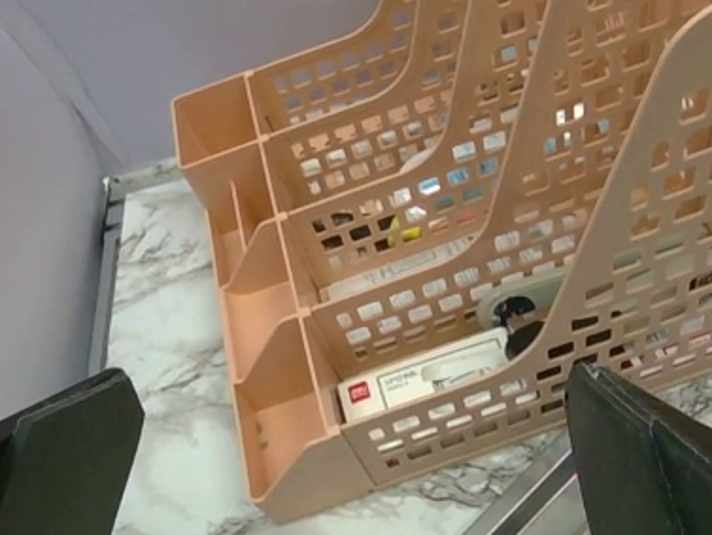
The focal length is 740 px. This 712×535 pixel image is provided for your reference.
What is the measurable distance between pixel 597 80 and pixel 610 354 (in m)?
0.147

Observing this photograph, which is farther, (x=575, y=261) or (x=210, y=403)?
(x=210, y=403)

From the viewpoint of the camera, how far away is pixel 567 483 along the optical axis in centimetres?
42.3

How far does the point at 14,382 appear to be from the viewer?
508mm

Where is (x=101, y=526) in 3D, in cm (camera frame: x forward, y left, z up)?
(12.9, 4.5, -4.5)

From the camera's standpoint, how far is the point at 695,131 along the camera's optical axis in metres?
0.275

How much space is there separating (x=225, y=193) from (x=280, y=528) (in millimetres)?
247

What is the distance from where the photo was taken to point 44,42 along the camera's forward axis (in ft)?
1.984

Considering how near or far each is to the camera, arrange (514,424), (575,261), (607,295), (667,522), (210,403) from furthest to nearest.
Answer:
(210,403), (514,424), (607,295), (575,261), (667,522)

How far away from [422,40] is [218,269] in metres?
0.215

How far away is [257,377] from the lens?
474 millimetres

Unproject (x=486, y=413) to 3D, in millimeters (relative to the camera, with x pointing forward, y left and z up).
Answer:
(417, -74, -83)

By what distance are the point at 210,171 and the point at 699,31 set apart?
14.84 inches

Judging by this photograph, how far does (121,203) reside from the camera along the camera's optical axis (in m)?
0.688

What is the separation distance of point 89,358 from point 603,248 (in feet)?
1.395

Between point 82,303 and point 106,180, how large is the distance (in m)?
0.142

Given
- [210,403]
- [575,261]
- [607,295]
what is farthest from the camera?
[210,403]

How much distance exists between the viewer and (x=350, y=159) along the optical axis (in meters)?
0.570

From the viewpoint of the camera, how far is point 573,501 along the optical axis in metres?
0.415

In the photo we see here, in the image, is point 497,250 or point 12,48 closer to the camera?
point 497,250

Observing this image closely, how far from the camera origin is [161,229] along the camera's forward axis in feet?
2.103

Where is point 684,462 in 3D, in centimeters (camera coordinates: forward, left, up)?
(9.2, -4.2, -2.5)

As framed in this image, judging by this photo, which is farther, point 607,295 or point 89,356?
point 89,356
